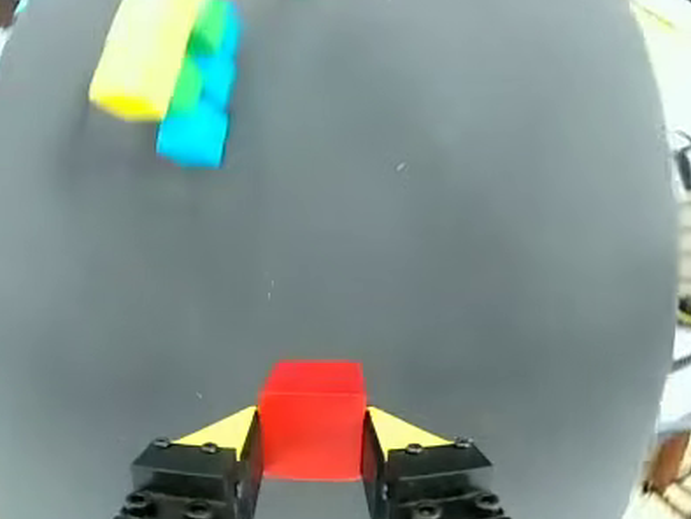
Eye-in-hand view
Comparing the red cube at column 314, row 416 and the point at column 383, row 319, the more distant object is the point at column 383, row 319.
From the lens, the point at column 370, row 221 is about 21 cm away.
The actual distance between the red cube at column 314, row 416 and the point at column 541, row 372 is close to 16 cm.
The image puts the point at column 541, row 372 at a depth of 20 cm.
